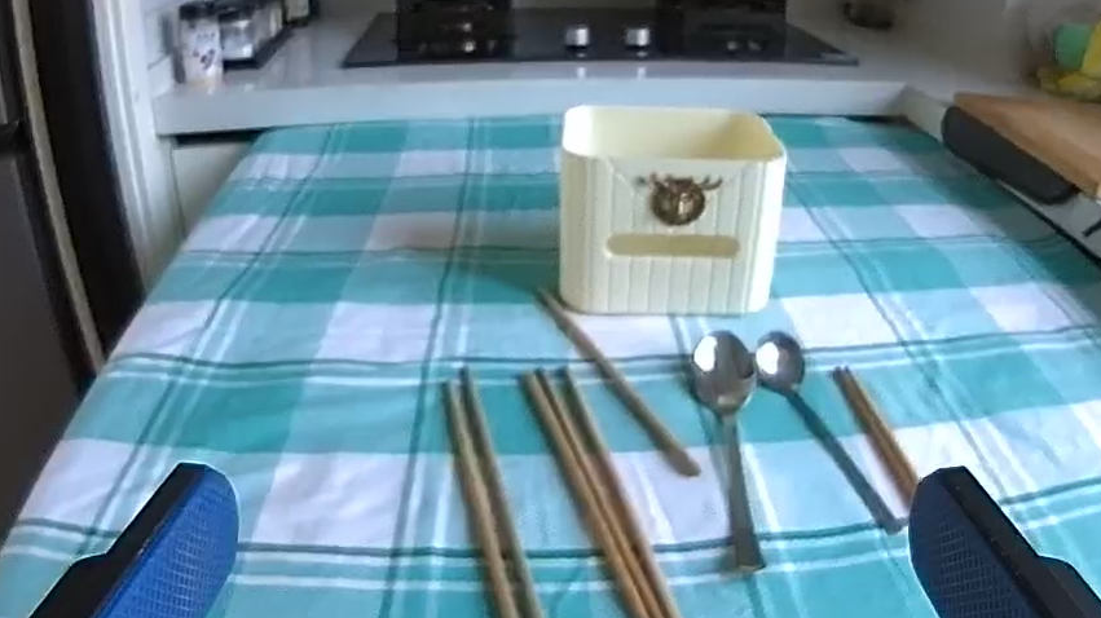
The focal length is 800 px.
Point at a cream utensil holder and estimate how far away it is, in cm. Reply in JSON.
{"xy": [674, 197], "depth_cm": 55.6}
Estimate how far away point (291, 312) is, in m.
0.59
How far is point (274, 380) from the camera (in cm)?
51.3
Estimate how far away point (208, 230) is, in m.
0.72
